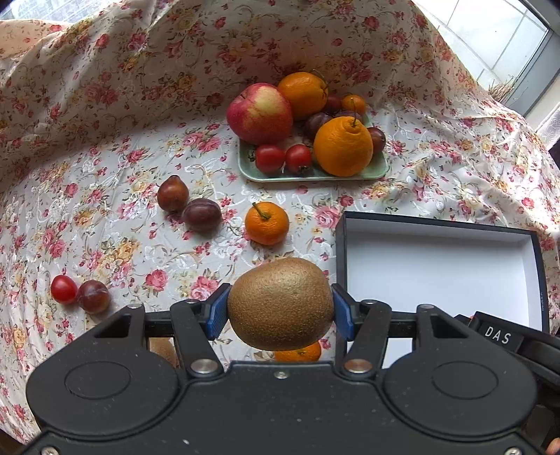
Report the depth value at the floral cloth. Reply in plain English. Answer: The depth of the floral cloth is 31.6 cm.
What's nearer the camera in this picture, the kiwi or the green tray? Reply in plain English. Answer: Out of the kiwi and the green tray, closest to the camera is the kiwi.
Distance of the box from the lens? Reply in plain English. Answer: Relative to the camera, the box sits at a depth of 26.4 cm.
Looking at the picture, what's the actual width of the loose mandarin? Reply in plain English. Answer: The estimated width of the loose mandarin is 4.3 cm.
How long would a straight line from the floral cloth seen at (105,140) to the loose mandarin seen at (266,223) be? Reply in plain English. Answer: The floral cloth and the loose mandarin are 29.6 cm apart.
